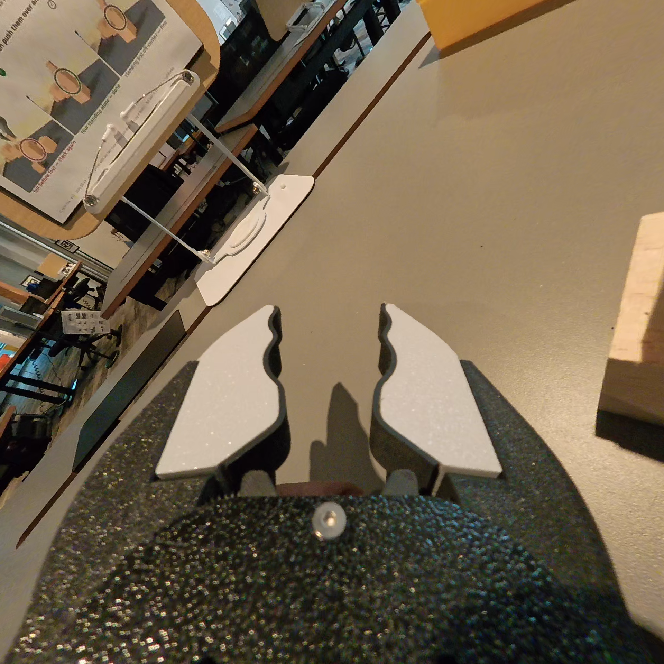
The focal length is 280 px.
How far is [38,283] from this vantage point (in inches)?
149.37

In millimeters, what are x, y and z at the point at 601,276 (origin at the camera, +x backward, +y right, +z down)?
(-128, 124, -26)

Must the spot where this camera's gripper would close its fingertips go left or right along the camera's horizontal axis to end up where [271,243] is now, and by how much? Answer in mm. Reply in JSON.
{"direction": "left", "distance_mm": 79}

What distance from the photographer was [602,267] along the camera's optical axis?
5.11 inches

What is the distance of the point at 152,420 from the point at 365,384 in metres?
0.125

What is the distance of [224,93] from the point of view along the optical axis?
72.27 inches

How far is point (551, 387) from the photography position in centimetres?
12.0

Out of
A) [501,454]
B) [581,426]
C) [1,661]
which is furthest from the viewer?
[1,661]

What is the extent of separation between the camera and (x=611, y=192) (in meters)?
0.143

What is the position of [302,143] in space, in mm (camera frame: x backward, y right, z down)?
(-480, -51, -325)

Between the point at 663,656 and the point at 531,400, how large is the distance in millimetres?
75

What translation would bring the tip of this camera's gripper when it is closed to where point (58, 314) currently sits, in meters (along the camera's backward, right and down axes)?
(-3.287, -3.367, -0.201)

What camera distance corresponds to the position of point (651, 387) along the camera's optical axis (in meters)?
0.076

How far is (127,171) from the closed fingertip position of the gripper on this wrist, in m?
0.382

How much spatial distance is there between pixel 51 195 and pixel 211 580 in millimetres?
478

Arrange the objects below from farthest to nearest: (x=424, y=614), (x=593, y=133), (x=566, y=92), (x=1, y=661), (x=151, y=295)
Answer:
(x=151, y=295) > (x=1, y=661) > (x=566, y=92) > (x=593, y=133) > (x=424, y=614)

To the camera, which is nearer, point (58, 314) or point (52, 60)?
point (52, 60)

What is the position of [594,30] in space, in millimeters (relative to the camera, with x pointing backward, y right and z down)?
(-201, 190, -218)

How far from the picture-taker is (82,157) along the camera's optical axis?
0.335 metres

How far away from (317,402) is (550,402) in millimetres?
128

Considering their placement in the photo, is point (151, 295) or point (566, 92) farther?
point (151, 295)

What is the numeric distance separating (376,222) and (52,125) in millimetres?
388

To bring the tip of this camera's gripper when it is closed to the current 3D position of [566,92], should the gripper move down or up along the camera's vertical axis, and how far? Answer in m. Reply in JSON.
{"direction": "up", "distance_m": 0.154}

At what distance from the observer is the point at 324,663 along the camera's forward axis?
36 millimetres

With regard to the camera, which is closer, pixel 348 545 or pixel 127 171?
pixel 348 545

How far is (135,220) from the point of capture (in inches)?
92.97
